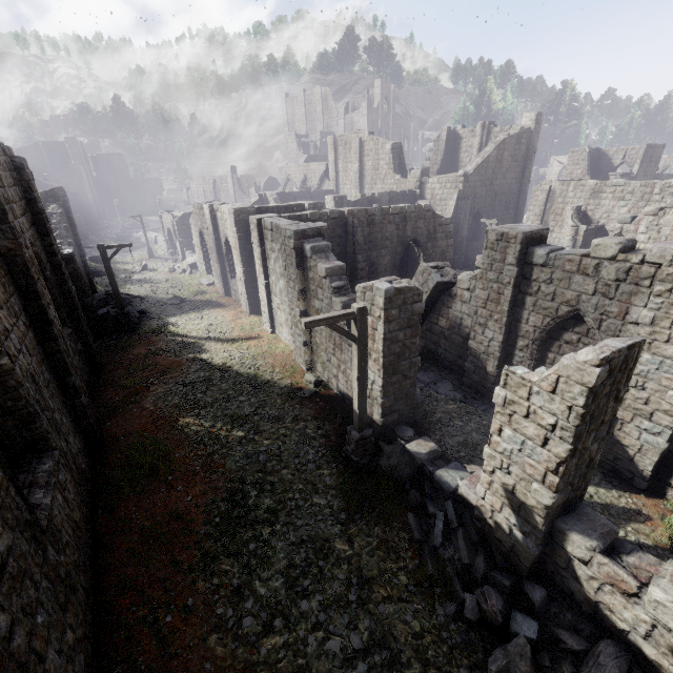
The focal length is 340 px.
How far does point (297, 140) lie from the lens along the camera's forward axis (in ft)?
195

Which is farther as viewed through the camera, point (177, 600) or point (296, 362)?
point (296, 362)

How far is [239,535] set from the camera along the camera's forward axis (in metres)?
7.69

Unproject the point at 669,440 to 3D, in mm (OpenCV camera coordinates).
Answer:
(7951, 2475, 8039)

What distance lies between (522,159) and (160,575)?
39897mm

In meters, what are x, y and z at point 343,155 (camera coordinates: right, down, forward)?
(0.82, -21.88, 40.59)

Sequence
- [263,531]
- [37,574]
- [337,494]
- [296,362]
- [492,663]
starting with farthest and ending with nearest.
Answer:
1. [296,362]
2. [337,494]
3. [263,531]
4. [492,663]
5. [37,574]

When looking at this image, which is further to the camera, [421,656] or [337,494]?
[337,494]

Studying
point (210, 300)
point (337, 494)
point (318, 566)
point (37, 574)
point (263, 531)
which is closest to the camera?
point (37, 574)

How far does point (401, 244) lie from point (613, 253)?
1321cm

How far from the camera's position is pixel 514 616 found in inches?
228

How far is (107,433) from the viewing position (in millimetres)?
10938

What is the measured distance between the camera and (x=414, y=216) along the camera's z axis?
805 inches

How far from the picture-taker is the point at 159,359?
15820mm

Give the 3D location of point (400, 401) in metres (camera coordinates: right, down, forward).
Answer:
(1.88, 1.91, 9.94)

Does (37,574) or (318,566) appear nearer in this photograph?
(37,574)

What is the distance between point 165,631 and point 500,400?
723cm

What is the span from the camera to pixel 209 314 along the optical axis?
70.4ft

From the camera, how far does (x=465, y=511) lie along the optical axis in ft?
25.4

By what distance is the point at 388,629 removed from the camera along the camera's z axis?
6.04 m

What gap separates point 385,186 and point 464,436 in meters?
32.1

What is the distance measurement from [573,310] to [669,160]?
168 feet

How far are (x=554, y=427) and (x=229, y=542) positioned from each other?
23.0ft
